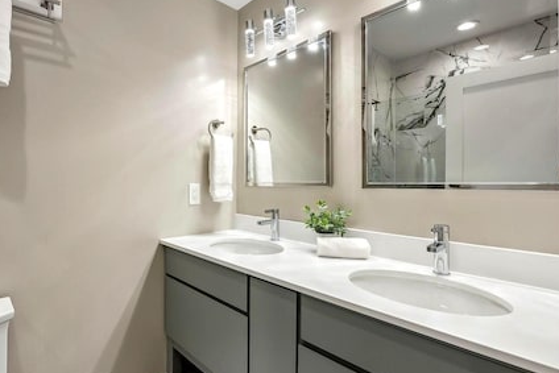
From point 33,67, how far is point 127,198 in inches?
27.2

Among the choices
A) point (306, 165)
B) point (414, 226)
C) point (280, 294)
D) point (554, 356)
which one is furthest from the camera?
point (306, 165)

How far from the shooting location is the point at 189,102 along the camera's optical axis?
1689mm

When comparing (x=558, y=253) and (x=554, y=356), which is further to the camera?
(x=558, y=253)

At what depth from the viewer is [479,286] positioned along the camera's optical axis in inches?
41.9

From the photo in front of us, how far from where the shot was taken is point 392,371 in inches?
32.0

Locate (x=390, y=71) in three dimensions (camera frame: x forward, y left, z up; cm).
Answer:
(137, -44, 49)

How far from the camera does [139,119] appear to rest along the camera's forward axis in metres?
1.45

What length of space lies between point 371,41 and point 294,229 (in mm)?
976

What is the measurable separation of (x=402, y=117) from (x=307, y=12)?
0.79m

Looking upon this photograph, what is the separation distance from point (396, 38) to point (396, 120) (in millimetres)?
337

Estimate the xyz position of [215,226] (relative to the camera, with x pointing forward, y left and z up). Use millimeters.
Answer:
(1883, 427, -248)

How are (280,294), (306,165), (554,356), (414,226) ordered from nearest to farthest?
(554,356)
(280,294)
(414,226)
(306,165)

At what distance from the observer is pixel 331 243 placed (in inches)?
52.3

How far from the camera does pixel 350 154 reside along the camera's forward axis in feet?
4.98

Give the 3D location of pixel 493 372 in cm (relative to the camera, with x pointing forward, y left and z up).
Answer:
(69, -40, -36)

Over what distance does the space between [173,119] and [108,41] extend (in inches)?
19.2

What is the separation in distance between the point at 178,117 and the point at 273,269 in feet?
3.35

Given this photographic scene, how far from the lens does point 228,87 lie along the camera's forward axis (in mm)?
1933

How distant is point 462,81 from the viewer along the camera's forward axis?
4.00 feet

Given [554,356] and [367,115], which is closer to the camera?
[554,356]

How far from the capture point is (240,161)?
2009 mm
